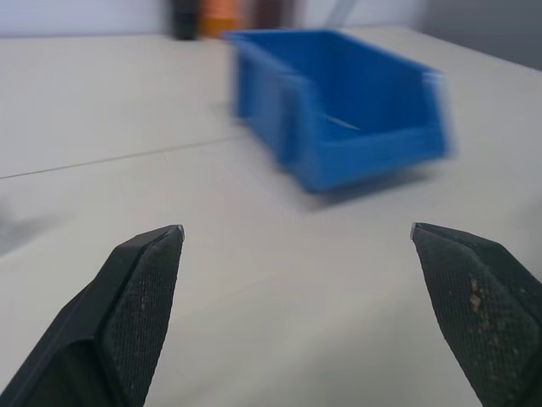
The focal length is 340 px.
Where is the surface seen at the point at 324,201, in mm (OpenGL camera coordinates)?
(38, 1, -242)

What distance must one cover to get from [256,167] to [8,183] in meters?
0.18

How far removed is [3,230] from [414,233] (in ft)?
0.73

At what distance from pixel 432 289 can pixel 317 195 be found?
15.9cm

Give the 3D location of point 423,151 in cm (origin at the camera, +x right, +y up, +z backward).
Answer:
(11.5, 4.0, -25.3)

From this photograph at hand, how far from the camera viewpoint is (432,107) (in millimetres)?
262

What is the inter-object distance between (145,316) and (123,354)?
1.0cm

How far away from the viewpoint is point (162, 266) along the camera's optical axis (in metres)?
0.08

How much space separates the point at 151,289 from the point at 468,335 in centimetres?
7.2

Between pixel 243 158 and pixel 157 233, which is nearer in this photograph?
pixel 157 233

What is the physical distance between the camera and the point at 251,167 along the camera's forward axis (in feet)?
0.89

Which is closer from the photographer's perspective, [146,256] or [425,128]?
[146,256]

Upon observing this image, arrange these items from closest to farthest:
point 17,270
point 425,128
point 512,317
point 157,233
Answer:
point 512,317
point 157,233
point 17,270
point 425,128

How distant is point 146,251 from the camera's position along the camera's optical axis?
0.250ft

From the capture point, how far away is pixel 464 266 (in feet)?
0.25

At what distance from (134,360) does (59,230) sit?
0.550ft

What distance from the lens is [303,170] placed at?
0.24 metres

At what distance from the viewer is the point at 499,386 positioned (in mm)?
64

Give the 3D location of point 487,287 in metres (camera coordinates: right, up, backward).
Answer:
(0.044, -0.017, -0.067)

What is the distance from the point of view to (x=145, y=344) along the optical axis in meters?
0.07

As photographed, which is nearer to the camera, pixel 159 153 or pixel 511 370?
pixel 511 370

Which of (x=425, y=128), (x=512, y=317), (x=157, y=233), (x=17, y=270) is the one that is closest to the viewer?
(x=512, y=317)

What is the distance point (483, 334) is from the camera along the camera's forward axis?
6.9 cm
